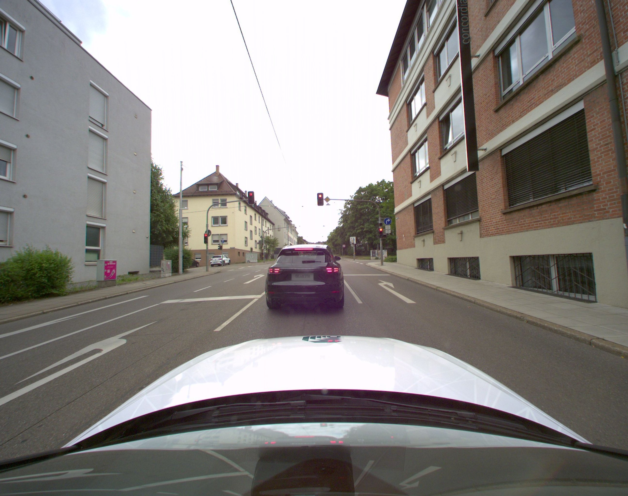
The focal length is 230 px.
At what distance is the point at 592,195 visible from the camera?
18.2ft

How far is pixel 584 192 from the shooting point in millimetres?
5703

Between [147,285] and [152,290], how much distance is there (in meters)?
1.68

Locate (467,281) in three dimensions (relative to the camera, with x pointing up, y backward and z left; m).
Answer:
(-1.34, -9.22, -5.85)

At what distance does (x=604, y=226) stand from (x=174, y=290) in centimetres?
1389

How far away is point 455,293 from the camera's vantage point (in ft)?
24.3

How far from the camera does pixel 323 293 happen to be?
17.2 ft

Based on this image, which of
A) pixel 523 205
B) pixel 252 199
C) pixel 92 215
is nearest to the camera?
pixel 523 205

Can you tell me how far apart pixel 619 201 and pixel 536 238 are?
2180 millimetres

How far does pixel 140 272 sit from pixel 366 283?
16.3 metres

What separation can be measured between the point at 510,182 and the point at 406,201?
9382mm

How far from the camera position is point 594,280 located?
551 cm

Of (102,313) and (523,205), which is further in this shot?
(523,205)

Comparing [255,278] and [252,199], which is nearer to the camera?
[255,278]

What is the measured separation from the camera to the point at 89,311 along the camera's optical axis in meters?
7.05

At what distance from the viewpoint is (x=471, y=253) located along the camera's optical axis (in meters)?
10.0

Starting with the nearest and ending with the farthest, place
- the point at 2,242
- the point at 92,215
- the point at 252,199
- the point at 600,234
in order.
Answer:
the point at 600,234 < the point at 2,242 < the point at 92,215 < the point at 252,199

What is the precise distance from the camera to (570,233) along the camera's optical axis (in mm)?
6043

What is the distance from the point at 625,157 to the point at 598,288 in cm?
285

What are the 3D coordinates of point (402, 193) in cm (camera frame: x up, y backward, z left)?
(410, -1826, -649)

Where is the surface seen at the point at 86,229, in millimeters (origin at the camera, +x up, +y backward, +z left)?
(929, -13092, 12936)

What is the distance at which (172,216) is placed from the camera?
20.7m
